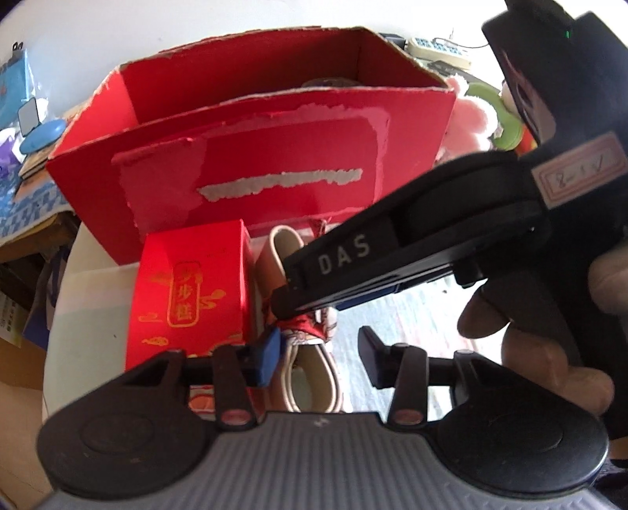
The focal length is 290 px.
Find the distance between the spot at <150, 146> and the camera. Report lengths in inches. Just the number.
6.0
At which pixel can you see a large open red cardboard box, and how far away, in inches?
<251, 169>, 7.5 in
